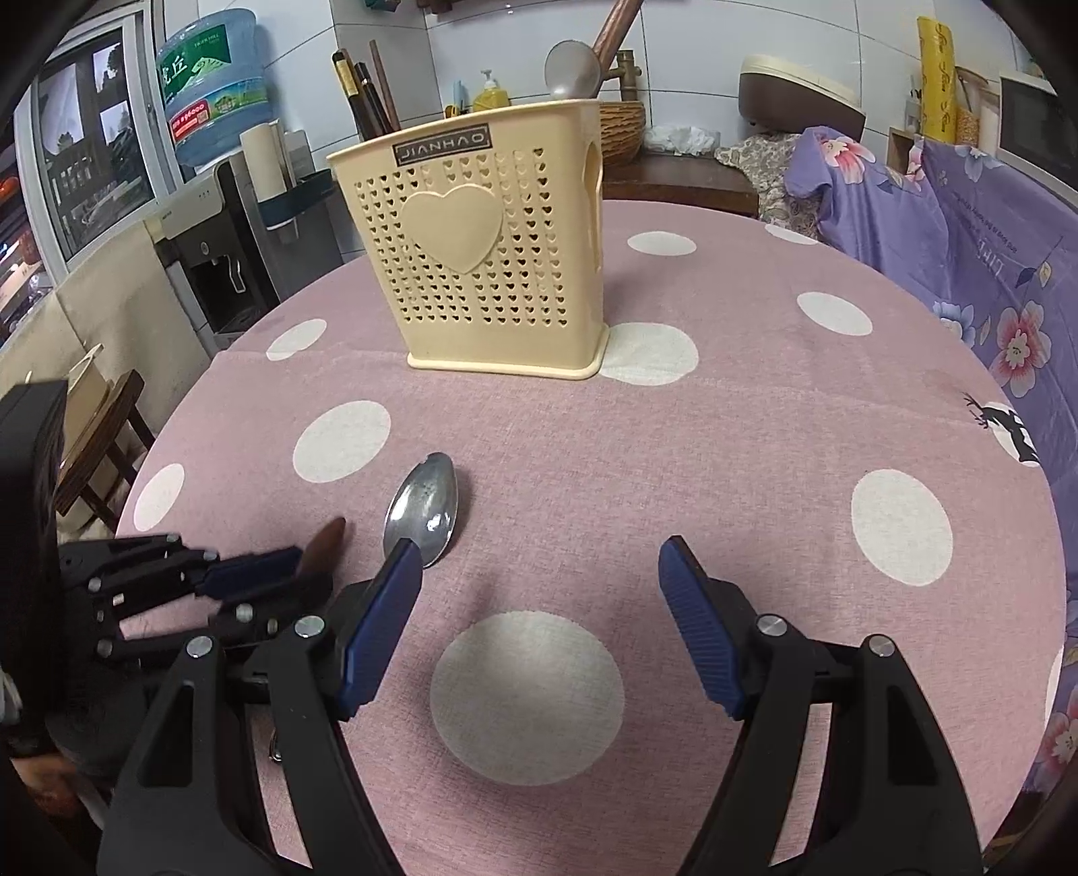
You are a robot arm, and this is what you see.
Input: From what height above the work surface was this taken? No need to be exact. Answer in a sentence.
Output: The lens's height over the work surface is 154 mm.
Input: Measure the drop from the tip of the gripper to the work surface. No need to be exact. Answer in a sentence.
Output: The fingertips are 36 mm off the work surface.
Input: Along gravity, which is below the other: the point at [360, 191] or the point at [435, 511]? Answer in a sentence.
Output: The one that's lower is the point at [435, 511].
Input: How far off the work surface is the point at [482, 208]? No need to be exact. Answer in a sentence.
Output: Measured up from the work surface, the point at [482, 208] is at 106 mm.
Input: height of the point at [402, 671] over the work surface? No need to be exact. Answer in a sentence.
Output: Measured up from the work surface, the point at [402, 671] is at 0 mm.
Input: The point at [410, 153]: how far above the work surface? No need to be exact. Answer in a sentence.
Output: The point at [410, 153] is 141 mm above the work surface.
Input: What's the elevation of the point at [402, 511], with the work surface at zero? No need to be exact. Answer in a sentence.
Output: The point at [402, 511] is 18 mm above the work surface.
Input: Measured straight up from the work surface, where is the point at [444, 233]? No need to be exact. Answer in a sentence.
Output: The point at [444, 233] is 94 mm above the work surface.
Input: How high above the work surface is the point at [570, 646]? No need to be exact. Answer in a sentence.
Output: The point at [570, 646] is 0 mm above the work surface.
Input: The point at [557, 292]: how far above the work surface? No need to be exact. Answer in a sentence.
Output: Relative to the work surface, the height of the point at [557, 292] is 56 mm.
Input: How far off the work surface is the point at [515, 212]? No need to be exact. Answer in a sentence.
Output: Relative to the work surface, the height of the point at [515, 212] is 102 mm.
